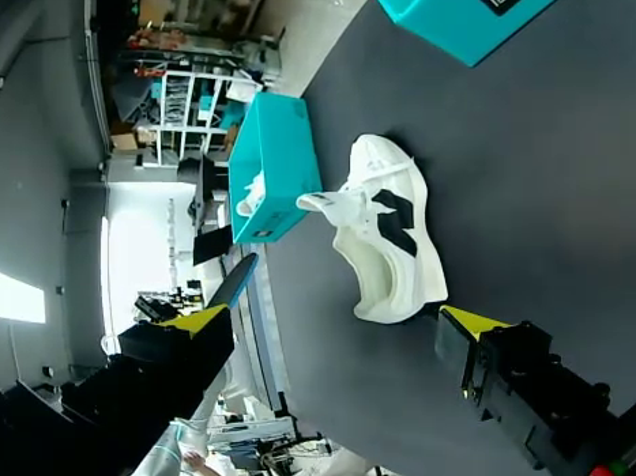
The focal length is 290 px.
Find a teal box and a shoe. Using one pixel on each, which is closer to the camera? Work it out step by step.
Teal box: pixel (274, 143), depth ≈ 63.8 cm
Shoe: pixel (376, 211), depth ≈ 37.4 cm
Depths: 37.4 < 63.8
Closer: shoe
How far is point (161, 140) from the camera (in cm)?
405.2
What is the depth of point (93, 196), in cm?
379.8
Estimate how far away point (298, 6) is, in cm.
281.6
